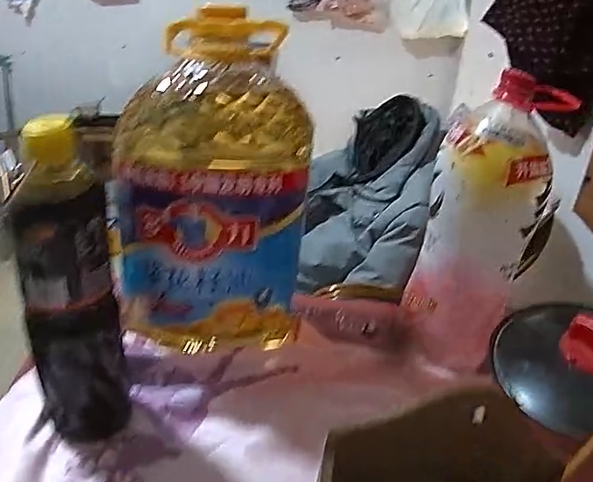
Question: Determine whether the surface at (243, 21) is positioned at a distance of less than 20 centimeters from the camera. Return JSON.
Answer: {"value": false}

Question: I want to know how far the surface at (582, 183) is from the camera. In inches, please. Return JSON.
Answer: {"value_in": 44.8}

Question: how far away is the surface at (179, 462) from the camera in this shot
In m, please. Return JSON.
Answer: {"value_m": 0.407}

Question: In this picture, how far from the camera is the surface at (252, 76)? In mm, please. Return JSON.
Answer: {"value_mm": 419}

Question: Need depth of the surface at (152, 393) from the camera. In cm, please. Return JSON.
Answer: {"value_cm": 47.2}

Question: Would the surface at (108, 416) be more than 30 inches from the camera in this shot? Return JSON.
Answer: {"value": false}

